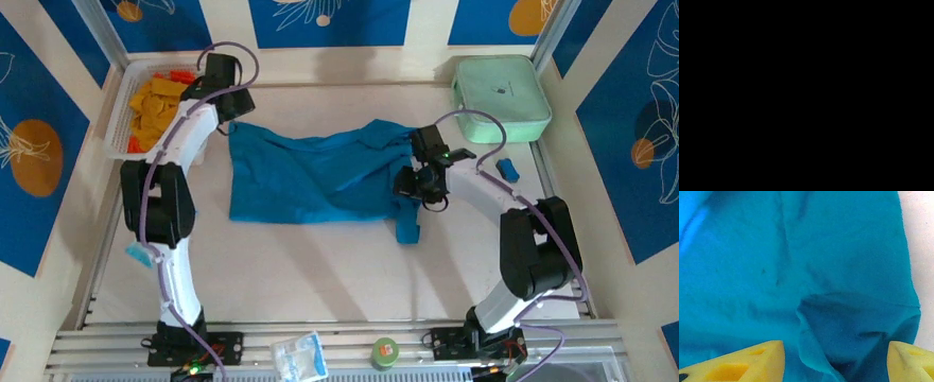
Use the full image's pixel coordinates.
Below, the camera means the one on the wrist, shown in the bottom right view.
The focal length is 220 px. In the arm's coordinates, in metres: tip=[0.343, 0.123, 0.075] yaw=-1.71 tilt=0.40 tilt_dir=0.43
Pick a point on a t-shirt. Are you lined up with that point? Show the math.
T-shirt: at (845, 324)
Spot straight below the gripper: (854, 313)
Error right in the picture ≈ -0.005 m
Error up in the picture ≈ -0.008 m
Picture right, in the arm's axes = (cos(yaw), sin(yaw)) = (cos(-1.71), sin(-1.71)) = (-0.139, -0.990)
Picture up, in the arm's axes = (-sin(yaw), cos(yaw)) = (0.990, -0.139)
Move = error right * picture right + error up * picture up = -0.005 * (-0.139, -0.990) + (-0.008) * (0.990, -0.139) = (-0.007, 0.006) m
Target = tip + move = (0.343, 0.123) + (-0.007, 0.006) = (0.336, 0.129) m
Length of the move = sqrt((-0.007)^2 + 0.006^2) = 0.009 m
Lined up (within 0.02 m)? 0.009 < 0.02, so yes
